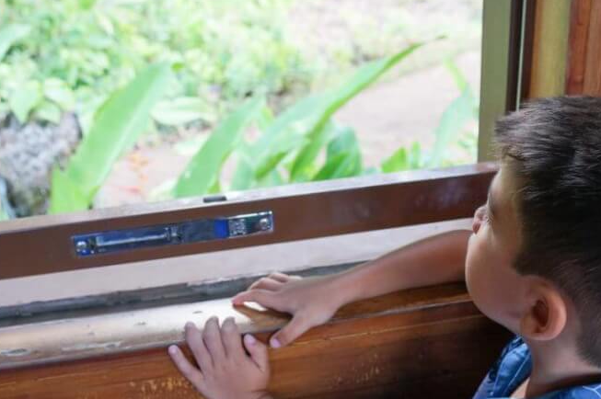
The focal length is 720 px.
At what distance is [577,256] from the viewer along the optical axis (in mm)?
556

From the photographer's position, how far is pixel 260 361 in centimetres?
76

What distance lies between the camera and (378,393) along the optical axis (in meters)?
0.84

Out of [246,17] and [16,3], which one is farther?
[246,17]

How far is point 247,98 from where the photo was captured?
12.4 ft

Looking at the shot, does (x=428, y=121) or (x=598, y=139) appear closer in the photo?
(x=598, y=139)

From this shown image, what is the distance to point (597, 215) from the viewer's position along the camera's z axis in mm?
537

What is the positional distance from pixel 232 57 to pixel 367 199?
3.11m

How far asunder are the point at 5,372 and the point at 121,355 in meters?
0.12

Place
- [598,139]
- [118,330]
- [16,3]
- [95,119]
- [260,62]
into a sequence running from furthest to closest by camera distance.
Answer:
1. [260,62]
2. [16,3]
3. [95,119]
4. [118,330]
5. [598,139]

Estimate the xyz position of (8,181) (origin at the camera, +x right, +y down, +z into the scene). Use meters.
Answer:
(-0.84, -0.05, 2.11)

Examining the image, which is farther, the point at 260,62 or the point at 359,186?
the point at 260,62

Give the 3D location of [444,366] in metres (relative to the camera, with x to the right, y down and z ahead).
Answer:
(0.17, 0.20, 0.85)

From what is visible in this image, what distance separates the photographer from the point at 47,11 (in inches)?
122

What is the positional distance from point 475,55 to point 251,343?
12.3 ft

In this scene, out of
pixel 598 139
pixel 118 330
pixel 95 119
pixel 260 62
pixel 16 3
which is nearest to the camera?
pixel 598 139

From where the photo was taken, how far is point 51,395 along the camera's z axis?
0.76 m

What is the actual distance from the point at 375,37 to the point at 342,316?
12.5 ft

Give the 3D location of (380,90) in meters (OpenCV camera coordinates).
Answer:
(0.51, -0.70, 4.61)

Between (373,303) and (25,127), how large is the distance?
67.4 inches

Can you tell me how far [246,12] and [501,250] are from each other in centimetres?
360

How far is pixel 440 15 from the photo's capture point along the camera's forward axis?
4515 millimetres

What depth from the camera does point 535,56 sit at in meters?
0.83
